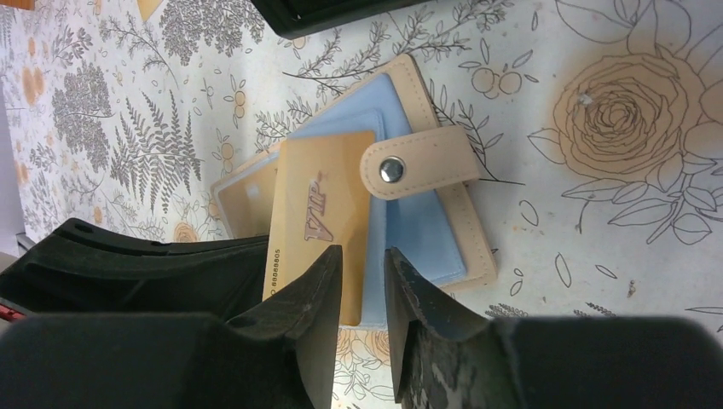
What lateral correction lines the TCP up with the gold card near (320, 216) (centimeters)? Round it. left by 2
Distance from the end of the fingers to the wallet near (423, 216), please. [centimeters] Round it. Number only. 3
